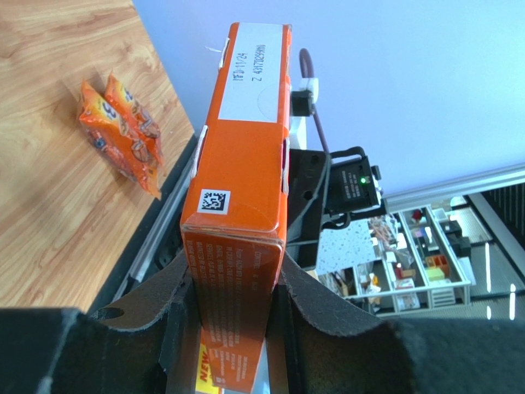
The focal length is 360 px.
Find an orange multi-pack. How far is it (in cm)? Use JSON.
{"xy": [234, 209], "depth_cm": 8.5}
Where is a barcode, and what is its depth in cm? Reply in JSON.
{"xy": [213, 197], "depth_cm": 8.7}
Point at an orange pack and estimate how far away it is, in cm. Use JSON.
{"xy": [113, 135], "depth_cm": 43.3}
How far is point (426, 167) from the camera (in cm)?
80.4
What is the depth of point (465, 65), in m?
0.662
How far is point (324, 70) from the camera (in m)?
0.699
